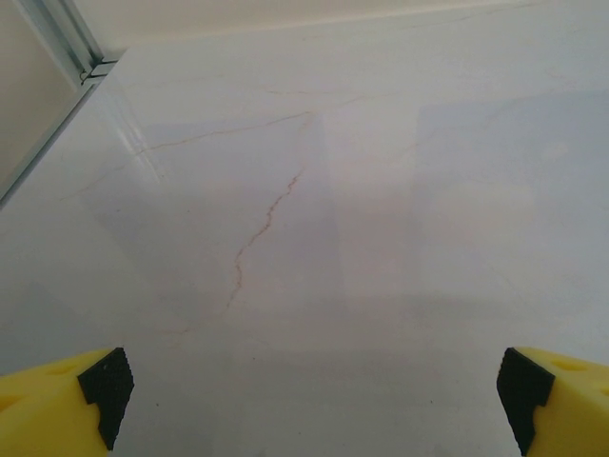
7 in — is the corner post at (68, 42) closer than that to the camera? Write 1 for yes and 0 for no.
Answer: 0
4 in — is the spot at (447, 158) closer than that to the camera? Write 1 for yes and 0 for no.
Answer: 0
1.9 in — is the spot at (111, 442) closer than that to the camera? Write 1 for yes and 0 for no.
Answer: 0
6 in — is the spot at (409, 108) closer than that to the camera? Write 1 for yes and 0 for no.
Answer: 0
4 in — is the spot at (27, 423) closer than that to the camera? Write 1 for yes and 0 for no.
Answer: 1
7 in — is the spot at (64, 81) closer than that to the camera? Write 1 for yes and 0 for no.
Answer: 0
